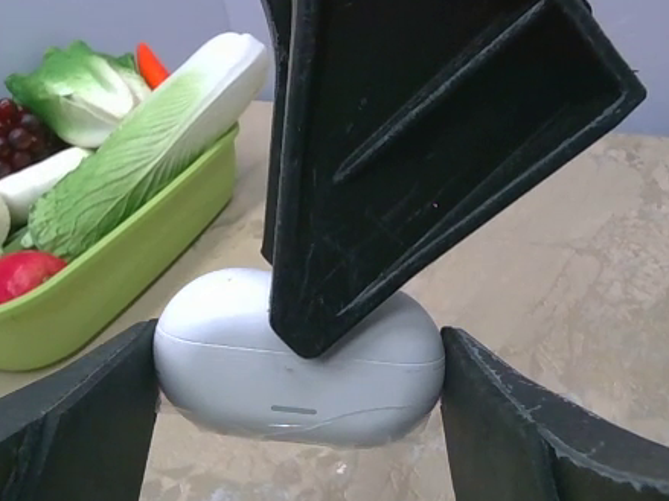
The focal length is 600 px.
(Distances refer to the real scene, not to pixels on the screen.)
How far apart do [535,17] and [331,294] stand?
61 mm

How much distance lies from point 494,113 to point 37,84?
2.024 ft

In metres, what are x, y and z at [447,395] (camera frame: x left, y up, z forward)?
(-0.027, -0.035, 0.143)

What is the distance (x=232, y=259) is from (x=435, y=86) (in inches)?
17.95

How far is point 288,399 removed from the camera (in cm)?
12.5

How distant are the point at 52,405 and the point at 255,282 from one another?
5.1 cm

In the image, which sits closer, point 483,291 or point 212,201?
point 483,291

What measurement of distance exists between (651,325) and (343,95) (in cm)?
37.2

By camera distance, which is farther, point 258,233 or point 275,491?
point 258,233

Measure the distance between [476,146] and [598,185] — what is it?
19.61 inches

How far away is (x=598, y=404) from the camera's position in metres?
0.357

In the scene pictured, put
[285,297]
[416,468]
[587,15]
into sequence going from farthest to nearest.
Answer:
[416,468]
[285,297]
[587,15]

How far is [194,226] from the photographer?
0.565 meters

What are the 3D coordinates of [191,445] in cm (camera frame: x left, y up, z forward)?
(9.2, -12.5, 37.9)

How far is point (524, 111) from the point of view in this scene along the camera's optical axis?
109 mm

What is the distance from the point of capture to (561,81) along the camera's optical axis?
0.349ft

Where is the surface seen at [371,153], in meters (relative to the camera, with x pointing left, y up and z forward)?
(-0.007, 0.018, 0.109)

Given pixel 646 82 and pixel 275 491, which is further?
pixel 646 82

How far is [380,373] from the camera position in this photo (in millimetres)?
125

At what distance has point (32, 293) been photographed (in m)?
0.407

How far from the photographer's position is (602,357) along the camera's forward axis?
38.5 cm

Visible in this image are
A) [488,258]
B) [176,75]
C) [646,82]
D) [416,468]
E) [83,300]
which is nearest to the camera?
[416,468]

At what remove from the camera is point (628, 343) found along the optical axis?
0.392 metres
